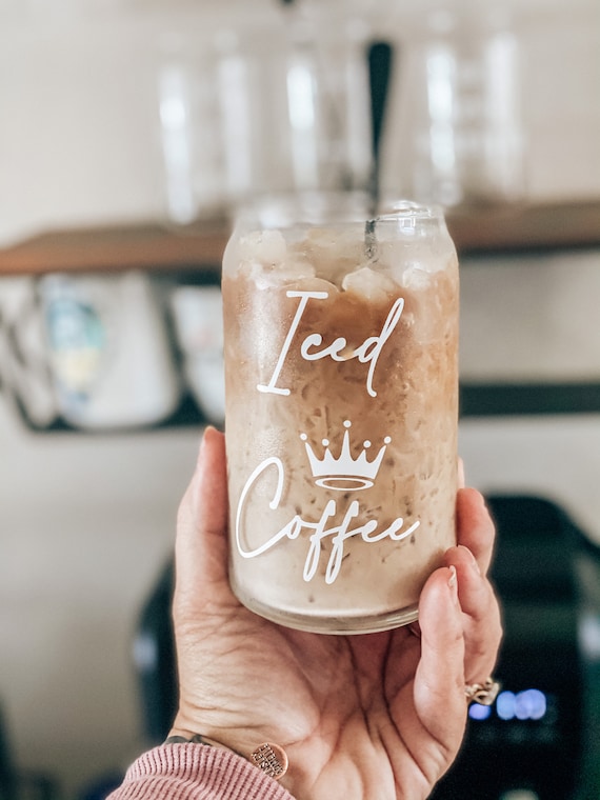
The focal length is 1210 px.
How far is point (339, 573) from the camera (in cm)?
37.8
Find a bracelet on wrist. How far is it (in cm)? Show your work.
Position in the image: (257, 757)
Endpoints: (167, 737), (287, 764)
Span in the image = √((287 − 167)² + (764 − 737)²) = 123 px
Real span ≈ 4.4 cm
Depth = focal length × real span / span in the image = 1210 × 4.4 / 123 = 43.3 cm
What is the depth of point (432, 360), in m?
0.380
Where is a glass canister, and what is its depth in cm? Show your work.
Position in the image: (339, 410)
Endpoints: (336, 631), (342, 204)
Span in the image = √((342 − 336)² + (631 − 204)²) = 427 px
Real span ≈ 13.3 cm
Depth = focal length × real span / span in the image = 1210 × 13.3 / 427 = 37.7 cm
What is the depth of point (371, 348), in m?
0.367
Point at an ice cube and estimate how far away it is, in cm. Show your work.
Position in the image: (370, 284)
Endpoints: (343, 279), (397, 291)
Span in the image = √((397 − 343)² + (291 − 279)²) = 55 px
Real span ≈ 1.7 cm
Depth = focal length × real span / span in the image = 1210 × 1.7 / 55 = 37.4 cm
